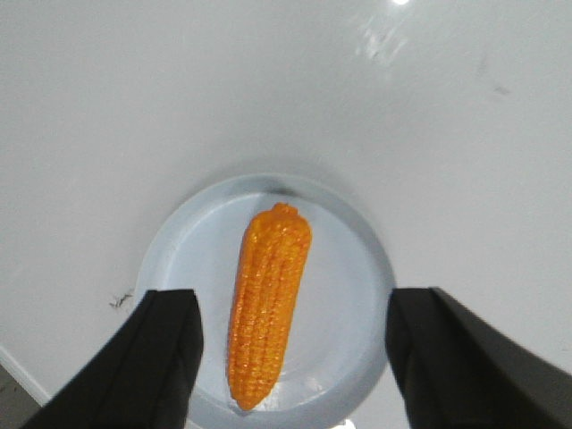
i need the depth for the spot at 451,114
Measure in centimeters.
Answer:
The distance between the lens and the spot at 451,114 is 30.8 cm.
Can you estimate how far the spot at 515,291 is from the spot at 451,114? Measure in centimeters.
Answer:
The 3D distance between the spot at 451,114 and the spot at 515,291 comes to 13.0 cm.
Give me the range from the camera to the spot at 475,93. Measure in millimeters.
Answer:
The depth of the spot at 475,93 is 307 mm.
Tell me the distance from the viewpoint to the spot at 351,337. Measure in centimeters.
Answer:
Along the camera's viewing axis, the spot at 351,337 is 31.1 cm out.
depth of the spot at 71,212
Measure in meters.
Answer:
From where the picture was taken, the spot at 71,212 is about 0.323 m away.
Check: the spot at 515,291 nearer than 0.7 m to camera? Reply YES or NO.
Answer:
YES
